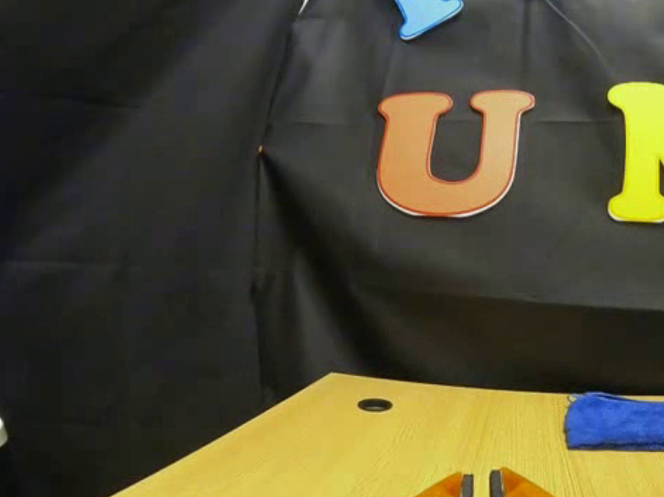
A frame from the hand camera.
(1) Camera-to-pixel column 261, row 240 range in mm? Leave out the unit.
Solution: 965
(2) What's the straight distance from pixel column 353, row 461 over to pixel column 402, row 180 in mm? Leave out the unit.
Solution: 583
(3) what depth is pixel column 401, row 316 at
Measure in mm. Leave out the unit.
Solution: 806
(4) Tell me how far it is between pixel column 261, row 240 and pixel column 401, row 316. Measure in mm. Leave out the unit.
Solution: 359
